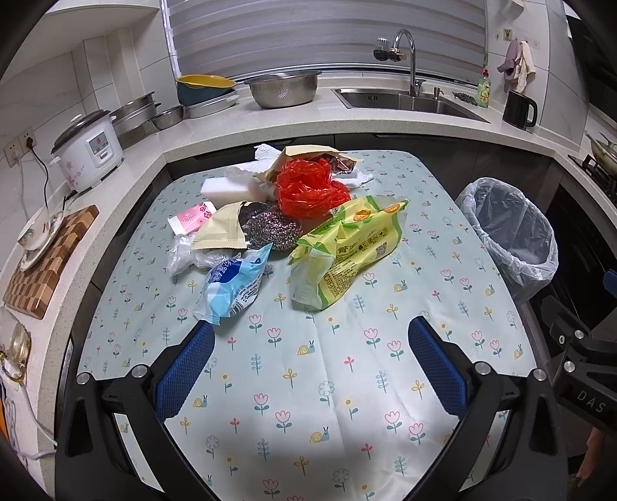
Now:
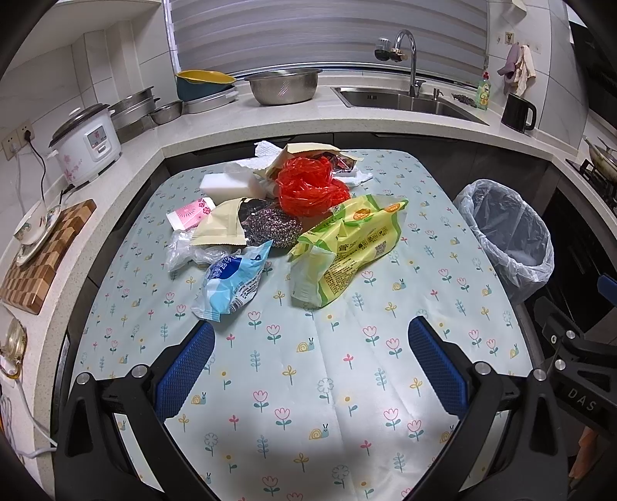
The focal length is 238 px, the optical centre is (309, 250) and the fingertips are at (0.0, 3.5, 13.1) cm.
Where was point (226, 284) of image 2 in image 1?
[227, 287]
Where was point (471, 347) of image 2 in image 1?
[474, 348]
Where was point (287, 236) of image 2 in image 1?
[287, 239]
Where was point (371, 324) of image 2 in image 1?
[373, 326]
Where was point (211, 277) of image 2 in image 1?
[211, 281]
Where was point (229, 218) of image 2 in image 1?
[229, 222]
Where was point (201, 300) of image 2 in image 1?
[202, 304]
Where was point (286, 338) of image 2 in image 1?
[287, 341]
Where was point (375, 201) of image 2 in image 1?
[376, 202]
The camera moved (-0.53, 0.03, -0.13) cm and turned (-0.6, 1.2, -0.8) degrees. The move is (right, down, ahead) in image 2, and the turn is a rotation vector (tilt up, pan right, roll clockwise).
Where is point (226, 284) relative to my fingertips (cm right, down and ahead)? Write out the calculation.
Match in image 1: (227, 287)
Lens distortion: small
With the camera's turn undone = (227, 287) rotated by (0.6, -1.2, 0.8) degrees = (221, 284)
Parallax in x = 221 − 226 = -5 px, too small to triangulate
Estimated depth ≈ 25.6 cm
Right of the camera ≈ -9.3 cm
Down from the camera ≈ 3.8 cm
From the fingertips = (right, down, depth) − fingertips = (-9.3, 3.8, 25.6) − (0.0, 3.5, 13.1) = (-9.3, 0.3, 12.5) cm
Would closing now pinch that exact spot? no
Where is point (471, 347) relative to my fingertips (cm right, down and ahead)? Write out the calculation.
Match in image 1: (474, 348)
Lens distortion: too large to triangulate
Estimated depth ≈ 21.6 cm
Right of the camera ≈ 19.3 cm
Down from the camera ≈ 11.5 cm
From the fingertips = (right, down, depth) − fingertips = (19.3, 11.5, 21.6) − (0.0, 3.5, 13.1) = (19.3, 8.0, 8.5) cm
Would closing now pinch that exact spot? no
